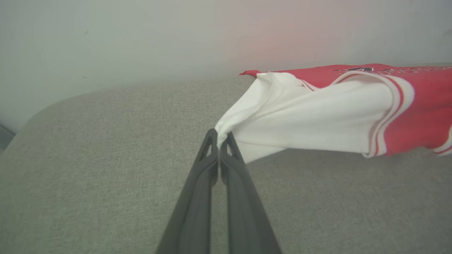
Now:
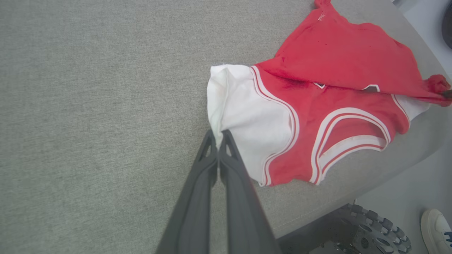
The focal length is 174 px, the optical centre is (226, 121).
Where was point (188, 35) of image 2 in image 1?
[362, 207]
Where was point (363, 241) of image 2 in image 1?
out of view
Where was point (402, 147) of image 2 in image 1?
out of view
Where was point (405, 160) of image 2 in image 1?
out of view
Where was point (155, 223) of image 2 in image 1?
out of view
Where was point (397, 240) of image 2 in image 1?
out of view
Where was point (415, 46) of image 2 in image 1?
out of view
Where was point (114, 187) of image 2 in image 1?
out of view
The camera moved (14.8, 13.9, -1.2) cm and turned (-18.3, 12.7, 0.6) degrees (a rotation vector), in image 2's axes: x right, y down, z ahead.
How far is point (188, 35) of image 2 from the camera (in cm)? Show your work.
In image 1: (362, 207)
Lens distortion: too large to triangulate
Estimated depth ~ 22.9 cm
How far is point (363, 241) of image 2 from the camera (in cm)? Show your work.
In image 1: out of view, so can't triangulate
Estimated depth ~ 41.3 cm
